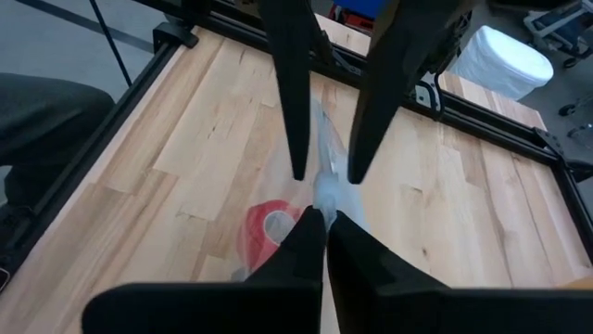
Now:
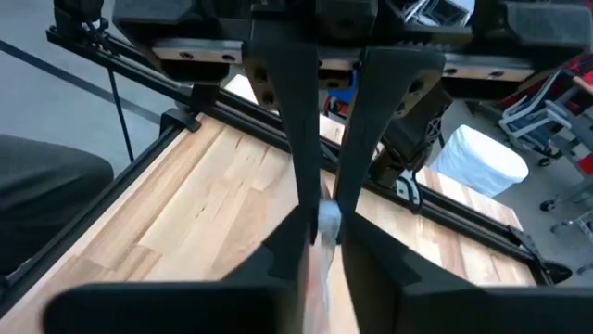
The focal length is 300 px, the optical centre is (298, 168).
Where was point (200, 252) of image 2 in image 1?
[217, 172]
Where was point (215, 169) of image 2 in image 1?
[220, 86]
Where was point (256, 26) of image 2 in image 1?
moved
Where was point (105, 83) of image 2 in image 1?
[87, 11]
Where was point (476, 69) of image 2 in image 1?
out of view
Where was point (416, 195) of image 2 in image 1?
[437, 101]
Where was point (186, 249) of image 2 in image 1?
[203, 169]
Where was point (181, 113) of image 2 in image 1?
[174, 27]
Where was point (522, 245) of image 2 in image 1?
[546, 146]
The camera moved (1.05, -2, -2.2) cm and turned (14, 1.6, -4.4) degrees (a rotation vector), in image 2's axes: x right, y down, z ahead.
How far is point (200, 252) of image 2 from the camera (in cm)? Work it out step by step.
Match in image 1: (217, 172)
Lens distortion: small
With the camera's turn undone = (217, 172) rotated by (-14, -1.6, 4.4) degrees = (202, 240)
Shift in y = 240 − 252 = -12 px
Pixels from centre = 240 − 168 = 72 px
Depth = (focal length × move down − pixels from centre × move ahead) ÷ shift = (300 × (-2) − 72 × (-2.2)) ÷ (-12) = (-600 − (-158.4)) ÷ (-12) = -441.6 ÷ (-12) = 36.8 cm
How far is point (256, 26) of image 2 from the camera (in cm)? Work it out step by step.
Match in image 1: it moved, so can't triangulate
Estimated depth ≈ 11.5 cm
